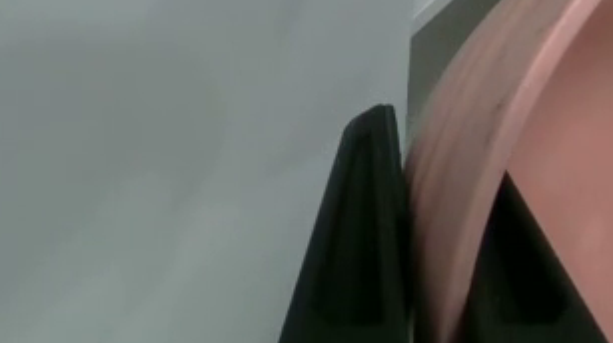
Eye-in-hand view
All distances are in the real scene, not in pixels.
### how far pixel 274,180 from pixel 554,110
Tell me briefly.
The distance is about 19.4 centimeters.

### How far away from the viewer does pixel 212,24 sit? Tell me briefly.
I'd estimate 22.9 centimeters.

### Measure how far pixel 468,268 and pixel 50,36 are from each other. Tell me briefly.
Close to 14.4 centimeters.

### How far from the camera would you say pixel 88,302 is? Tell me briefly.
The depth is 26.2 centimeters.

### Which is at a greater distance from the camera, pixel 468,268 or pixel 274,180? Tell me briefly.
Pixel 274,180 sits farther back.

